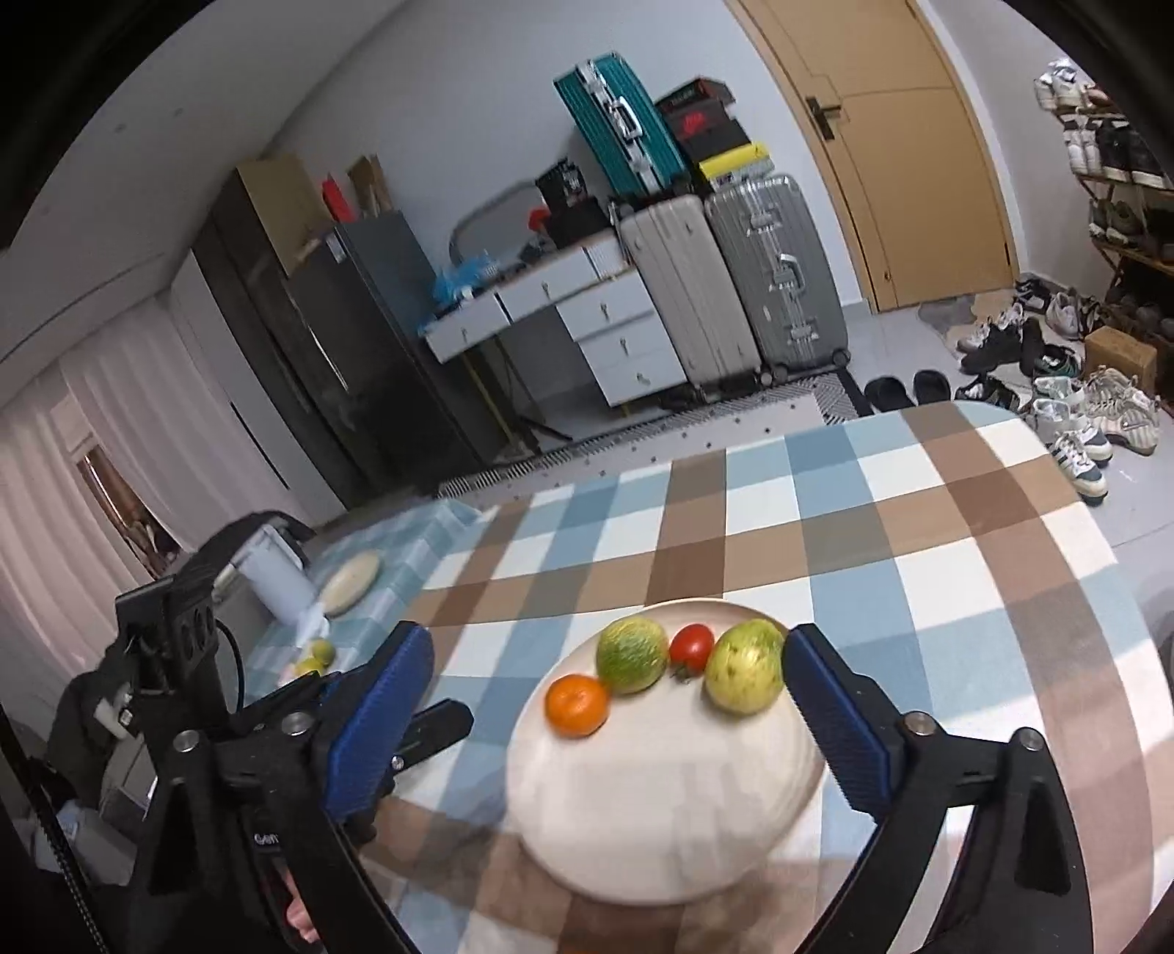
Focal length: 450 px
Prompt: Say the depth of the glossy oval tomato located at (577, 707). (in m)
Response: 0.262 m

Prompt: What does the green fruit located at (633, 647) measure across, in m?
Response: 0.045 m

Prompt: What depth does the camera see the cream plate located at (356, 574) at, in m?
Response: 0.883 m

